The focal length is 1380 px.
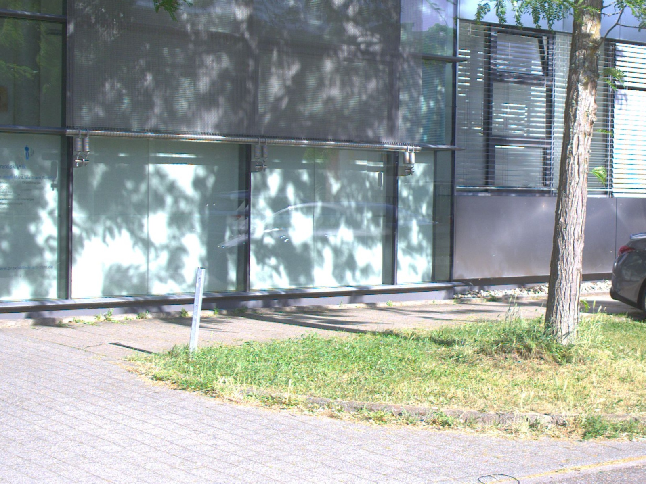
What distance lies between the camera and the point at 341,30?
1535 centimetres

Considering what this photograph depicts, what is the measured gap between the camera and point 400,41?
16.0 metres

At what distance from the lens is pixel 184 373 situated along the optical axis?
1065cm

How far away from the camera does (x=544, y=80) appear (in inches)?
738

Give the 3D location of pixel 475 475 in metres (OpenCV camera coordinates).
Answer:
(0.90, 1.37, 8.17)

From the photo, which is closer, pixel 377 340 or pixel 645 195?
pixel 377 340

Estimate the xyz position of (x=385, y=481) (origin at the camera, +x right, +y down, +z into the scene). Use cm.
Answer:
(36, 136, 792)

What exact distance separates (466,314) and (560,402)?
5596mm

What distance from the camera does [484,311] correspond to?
53.1 ft

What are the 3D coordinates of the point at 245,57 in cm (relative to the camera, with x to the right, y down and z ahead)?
(-82, -194, 1458)

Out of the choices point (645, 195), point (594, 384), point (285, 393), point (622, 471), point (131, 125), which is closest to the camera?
point (622, 471)

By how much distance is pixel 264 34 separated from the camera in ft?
48.4

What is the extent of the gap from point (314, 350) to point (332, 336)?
37.8 inches

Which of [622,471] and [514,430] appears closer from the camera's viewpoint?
[622,471]

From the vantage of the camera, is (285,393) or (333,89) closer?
(285,393)

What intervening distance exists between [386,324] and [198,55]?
3377 mm

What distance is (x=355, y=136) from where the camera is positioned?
15.7m

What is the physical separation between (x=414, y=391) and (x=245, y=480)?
266 centimetres

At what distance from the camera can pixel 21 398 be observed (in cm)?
973

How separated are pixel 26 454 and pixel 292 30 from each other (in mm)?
7825

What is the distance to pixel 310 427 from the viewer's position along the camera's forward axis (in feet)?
30.5

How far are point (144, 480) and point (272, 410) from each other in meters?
2.12

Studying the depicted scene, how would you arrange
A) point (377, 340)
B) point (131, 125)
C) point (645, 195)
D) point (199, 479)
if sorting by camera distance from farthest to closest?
point (645, 195) > point (131, 125) > point (377, 340) > point (199, 479)
